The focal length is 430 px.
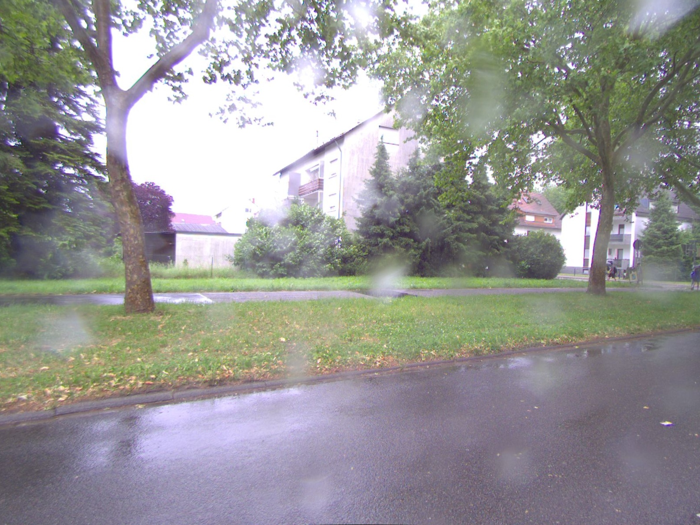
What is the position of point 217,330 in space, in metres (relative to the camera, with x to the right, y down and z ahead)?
(-2.12, 1.05, 6.98)

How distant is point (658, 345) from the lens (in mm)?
8006

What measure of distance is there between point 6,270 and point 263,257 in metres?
11.5

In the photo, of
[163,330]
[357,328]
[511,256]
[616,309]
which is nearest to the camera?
[163,330]

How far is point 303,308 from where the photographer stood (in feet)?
30.5

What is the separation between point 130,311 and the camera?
8016 mm

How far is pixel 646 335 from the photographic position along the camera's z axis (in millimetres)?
9736

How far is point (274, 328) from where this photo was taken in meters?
7.24

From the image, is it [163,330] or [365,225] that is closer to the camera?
[163,330]

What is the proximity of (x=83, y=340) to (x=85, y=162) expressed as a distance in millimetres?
16685

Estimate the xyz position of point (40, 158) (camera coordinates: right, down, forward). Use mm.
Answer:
(-13544, -4368, 19365)

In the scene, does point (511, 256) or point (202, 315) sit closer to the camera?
point (202, 315)

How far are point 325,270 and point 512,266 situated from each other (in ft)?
55.0

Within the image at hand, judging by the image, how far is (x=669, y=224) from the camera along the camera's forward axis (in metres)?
44.3

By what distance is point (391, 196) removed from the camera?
29.3 m

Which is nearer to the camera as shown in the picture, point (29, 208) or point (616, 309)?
point (616, 309)

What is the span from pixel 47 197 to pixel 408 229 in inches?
819

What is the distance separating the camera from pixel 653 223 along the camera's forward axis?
148 ft

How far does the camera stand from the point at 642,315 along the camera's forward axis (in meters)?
10.8

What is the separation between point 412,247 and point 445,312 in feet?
68.2

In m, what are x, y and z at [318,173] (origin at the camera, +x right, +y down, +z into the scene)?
(-2.72, -7.45, 37.61)

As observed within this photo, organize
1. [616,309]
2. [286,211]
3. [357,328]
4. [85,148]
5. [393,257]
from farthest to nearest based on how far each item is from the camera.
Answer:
[393,257]
[286,211]
[85,148]
[616,309]
[357,328]

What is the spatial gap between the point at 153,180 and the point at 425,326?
5215 centimetres
